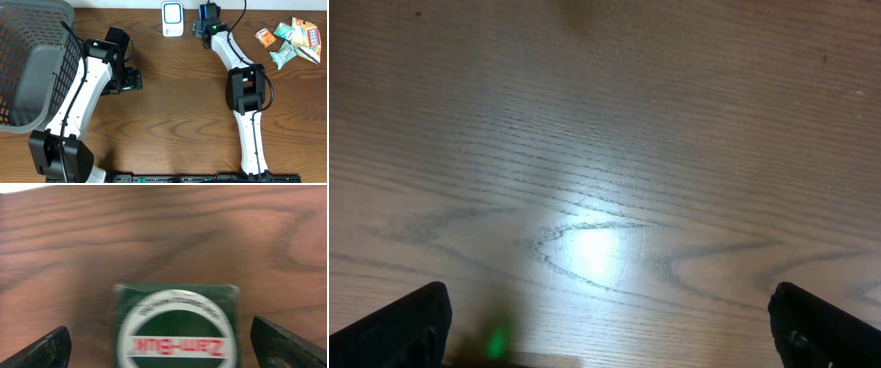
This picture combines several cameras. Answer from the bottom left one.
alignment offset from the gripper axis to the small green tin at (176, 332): right by 10mm; up by 4mm
